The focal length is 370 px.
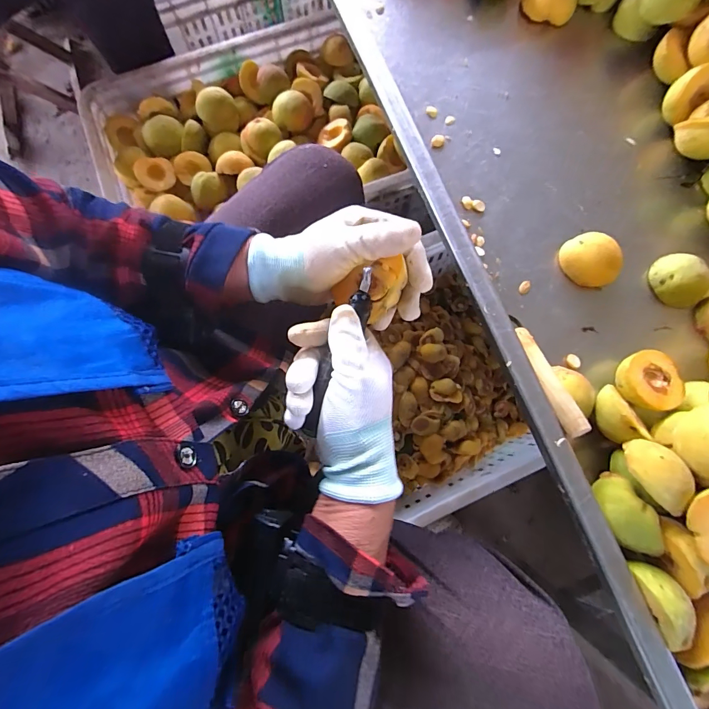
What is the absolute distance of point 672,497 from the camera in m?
0.288

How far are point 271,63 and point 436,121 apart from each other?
0.366 m

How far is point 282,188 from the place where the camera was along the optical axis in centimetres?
40.8

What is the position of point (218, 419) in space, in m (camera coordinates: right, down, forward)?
(-0.104, 0.049, 0.282)

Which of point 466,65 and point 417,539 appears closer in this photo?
point 417,539

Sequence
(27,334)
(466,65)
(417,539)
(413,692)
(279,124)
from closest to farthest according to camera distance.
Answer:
(27,334), (413,692), (417,539), (466,65), (279,124)

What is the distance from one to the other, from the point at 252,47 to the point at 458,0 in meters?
0.341

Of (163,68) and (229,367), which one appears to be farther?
(163,68)

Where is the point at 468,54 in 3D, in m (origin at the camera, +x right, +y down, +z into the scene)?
(0.145, -0.382, 0.471)

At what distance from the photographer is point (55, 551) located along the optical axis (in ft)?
0.500

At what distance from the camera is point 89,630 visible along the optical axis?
5.53 inches

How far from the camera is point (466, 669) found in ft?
0.810

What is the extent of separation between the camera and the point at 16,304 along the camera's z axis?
18.3 cm

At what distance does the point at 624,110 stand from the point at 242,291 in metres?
0.529

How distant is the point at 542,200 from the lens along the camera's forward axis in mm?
430

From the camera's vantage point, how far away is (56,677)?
12.9 centimetres

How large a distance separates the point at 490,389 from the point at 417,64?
0.476 m

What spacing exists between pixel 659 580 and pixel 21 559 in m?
0.415

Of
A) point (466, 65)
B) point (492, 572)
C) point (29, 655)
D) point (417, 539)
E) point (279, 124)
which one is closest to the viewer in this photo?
point (29, 655)

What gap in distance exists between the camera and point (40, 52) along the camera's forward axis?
0.894m

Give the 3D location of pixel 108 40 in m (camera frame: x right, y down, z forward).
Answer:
(-0.421, -0.537, 0.633)

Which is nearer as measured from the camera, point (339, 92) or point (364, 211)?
point (364, 211)

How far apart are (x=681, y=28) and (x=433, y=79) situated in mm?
292
